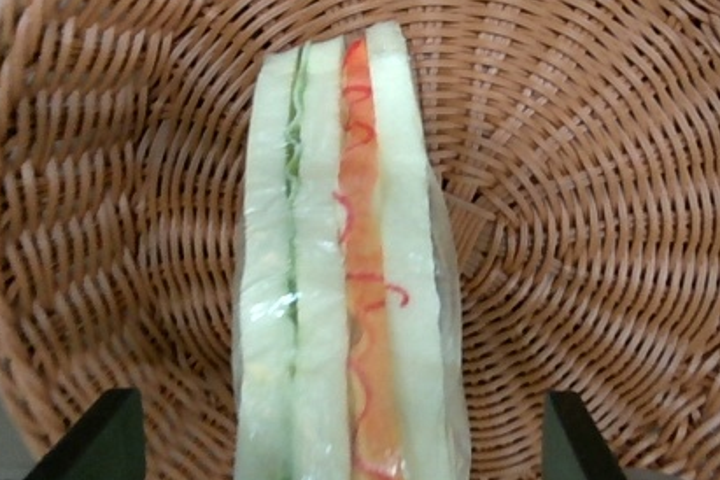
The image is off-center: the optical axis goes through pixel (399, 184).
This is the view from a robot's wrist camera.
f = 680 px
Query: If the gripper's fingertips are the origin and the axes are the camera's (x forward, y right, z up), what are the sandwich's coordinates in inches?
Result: -0.4, 0.0, 0.7
